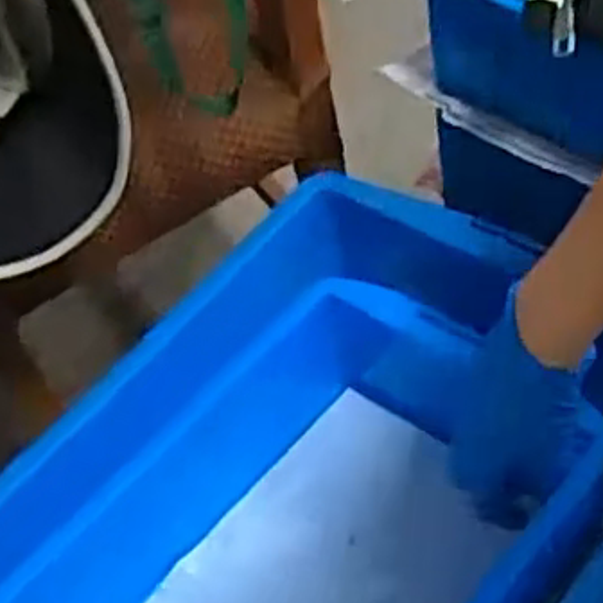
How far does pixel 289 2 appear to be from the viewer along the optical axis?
0.920m

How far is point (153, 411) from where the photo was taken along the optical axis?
2.257ft

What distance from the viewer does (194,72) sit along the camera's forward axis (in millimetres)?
877

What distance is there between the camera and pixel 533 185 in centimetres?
77.0

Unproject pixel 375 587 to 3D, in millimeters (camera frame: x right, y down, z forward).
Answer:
(48, 186, 667)

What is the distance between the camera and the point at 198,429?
2.402 feet

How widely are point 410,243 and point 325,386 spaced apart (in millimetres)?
132

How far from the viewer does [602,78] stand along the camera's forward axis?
66.1cm

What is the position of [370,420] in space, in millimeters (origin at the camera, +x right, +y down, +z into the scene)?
(49, 85, 748)

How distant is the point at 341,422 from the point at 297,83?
353 millimetres

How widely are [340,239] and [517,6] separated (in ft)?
0.618

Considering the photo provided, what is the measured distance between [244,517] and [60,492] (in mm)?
124

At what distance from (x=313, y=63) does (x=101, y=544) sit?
0.474m

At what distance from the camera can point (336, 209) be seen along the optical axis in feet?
2.440

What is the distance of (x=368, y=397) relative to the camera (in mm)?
770

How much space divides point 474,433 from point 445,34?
0.962 feet

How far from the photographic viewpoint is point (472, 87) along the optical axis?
78.4cm

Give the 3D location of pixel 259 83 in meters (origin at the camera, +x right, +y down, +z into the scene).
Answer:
(-0.033, -0.184, 0.958)
